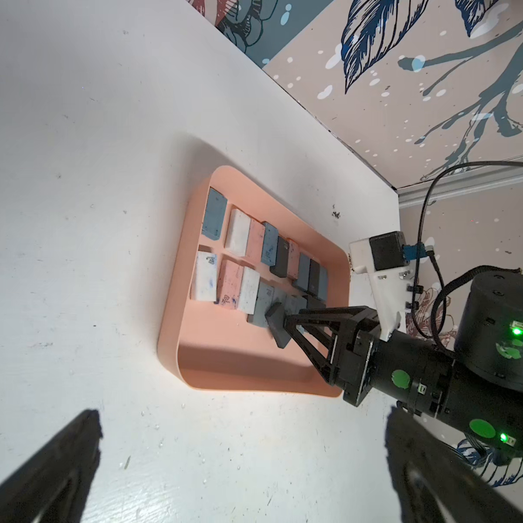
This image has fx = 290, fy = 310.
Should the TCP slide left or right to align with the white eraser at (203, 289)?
left
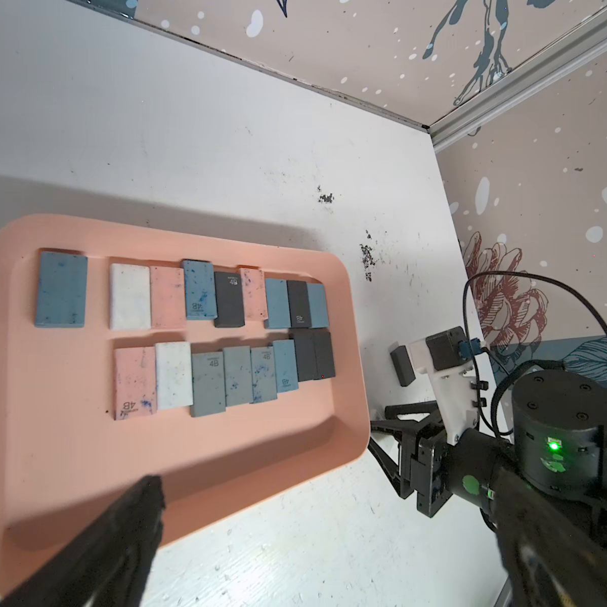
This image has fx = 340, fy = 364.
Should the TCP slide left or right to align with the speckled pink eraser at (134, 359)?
left
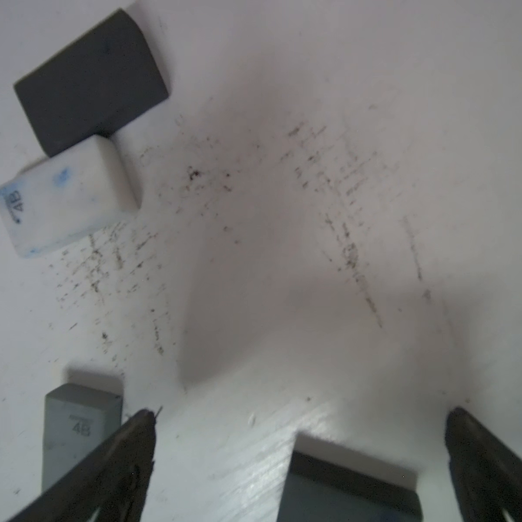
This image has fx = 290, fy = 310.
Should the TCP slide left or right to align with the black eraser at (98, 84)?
left
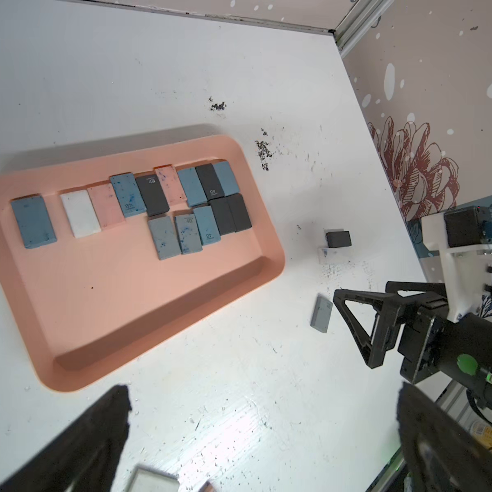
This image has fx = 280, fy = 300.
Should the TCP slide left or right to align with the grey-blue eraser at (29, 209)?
left
